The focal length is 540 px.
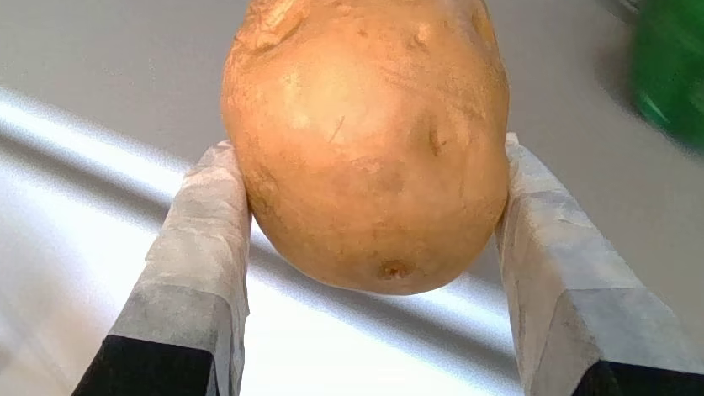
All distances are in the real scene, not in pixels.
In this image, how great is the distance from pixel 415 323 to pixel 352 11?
4.88 inches

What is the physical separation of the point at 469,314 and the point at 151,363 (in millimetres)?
132

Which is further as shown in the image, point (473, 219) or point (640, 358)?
point (473, 219)

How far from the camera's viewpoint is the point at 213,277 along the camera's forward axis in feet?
0.267

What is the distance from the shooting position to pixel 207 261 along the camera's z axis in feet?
0.276

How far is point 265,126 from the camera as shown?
0.313 feet

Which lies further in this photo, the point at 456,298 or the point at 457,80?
the point at 456,298

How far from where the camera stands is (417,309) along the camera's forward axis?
7.29 inches

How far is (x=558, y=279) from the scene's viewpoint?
84mm

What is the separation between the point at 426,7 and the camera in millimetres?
97

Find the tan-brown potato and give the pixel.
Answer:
[367,108]

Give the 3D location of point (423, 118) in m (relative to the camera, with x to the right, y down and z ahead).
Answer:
(0.012, -0.014, 0.092)

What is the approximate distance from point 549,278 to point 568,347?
12mm

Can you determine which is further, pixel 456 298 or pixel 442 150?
pixel 456 298

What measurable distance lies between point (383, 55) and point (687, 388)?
64mm

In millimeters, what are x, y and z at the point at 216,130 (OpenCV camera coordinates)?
(-44, -22, 172)

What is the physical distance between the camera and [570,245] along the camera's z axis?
0.090 meters

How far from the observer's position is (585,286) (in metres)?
0.082
